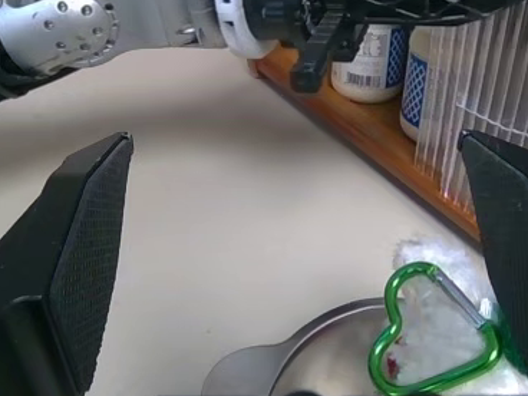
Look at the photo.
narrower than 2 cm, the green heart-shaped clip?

No

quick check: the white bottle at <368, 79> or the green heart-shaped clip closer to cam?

The green heart-shaped clip

